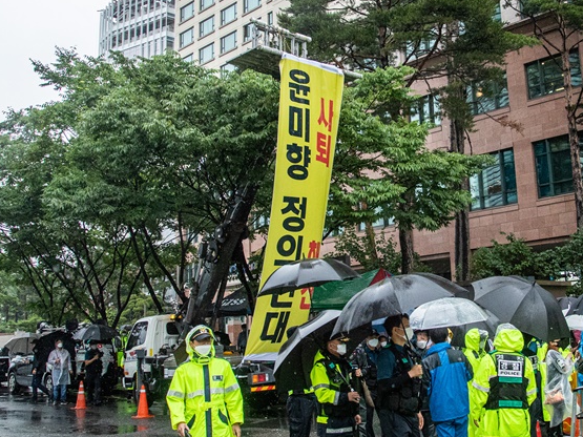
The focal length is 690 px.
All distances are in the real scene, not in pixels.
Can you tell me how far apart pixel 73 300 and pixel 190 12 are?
36.5 metres

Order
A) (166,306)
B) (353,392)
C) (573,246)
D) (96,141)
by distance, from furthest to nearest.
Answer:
1. (166,306)
2. (573,246)
3. (96,141)
4. (353,392)

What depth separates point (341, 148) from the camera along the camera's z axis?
18963 millimetres

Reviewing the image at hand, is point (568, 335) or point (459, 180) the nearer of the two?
point (568, 335)

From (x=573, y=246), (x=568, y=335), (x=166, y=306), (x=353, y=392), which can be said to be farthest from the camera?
(x=166, y=306)

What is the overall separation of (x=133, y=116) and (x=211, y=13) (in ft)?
150

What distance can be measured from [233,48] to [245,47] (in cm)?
293

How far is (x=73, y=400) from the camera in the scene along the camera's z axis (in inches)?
847

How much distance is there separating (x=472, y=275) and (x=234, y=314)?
9605 mm

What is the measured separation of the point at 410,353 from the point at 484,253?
68.3ft

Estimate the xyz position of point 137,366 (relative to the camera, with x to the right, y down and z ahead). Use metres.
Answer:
(-4.23, 4.08, 19.73)

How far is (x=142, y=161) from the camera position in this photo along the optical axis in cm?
1945

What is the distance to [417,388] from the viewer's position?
6594mm

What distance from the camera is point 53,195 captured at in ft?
69.8

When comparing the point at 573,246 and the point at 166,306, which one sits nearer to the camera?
the point at 573,246

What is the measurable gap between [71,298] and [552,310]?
100 feet

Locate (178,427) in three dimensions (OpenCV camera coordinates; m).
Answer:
(-1.01, 1.89, 6.42)

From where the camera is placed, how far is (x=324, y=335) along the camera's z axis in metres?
7.83

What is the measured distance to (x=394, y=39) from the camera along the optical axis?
73.7 ft

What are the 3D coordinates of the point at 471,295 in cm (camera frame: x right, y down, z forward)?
(293, 126, 1101)

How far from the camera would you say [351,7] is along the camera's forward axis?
24603mm

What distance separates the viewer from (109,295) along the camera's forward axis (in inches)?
1799

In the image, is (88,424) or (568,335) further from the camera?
(88,424)
